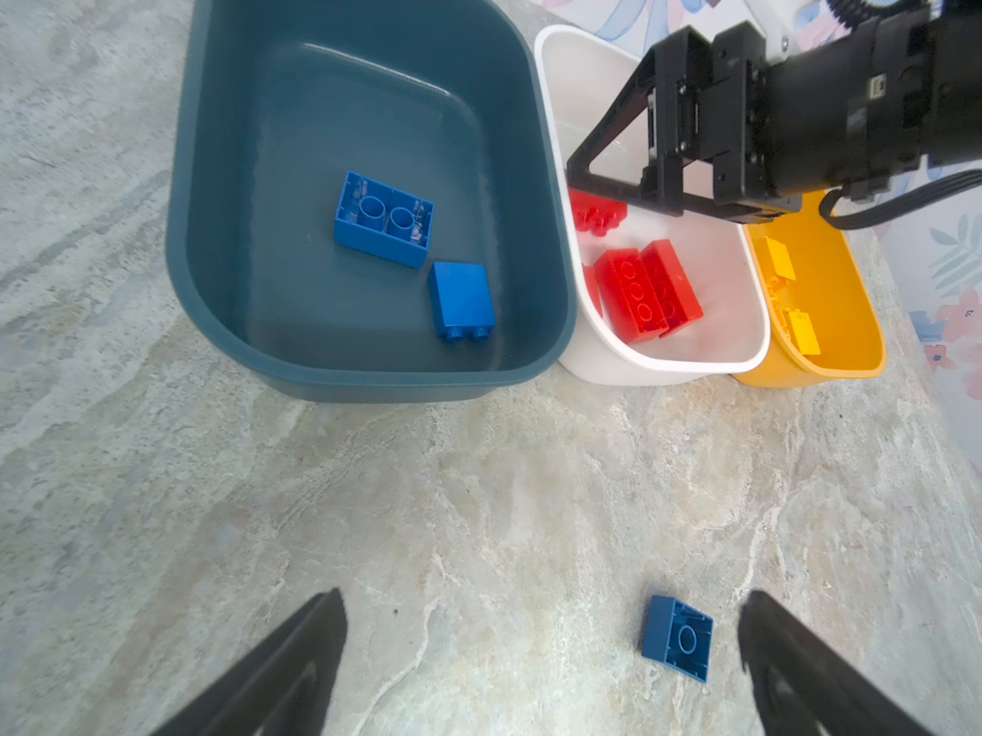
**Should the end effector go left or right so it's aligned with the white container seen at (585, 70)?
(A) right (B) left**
A

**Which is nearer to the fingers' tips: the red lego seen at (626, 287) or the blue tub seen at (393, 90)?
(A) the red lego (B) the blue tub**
A

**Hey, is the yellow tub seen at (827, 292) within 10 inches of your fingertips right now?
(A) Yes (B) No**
B

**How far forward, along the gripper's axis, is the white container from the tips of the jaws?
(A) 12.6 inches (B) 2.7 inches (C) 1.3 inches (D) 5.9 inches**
A

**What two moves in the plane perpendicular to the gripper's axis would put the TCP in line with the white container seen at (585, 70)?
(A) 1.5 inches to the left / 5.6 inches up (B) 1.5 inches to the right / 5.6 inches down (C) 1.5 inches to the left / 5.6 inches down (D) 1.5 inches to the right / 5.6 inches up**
D

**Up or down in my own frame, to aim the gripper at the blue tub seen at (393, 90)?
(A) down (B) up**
B

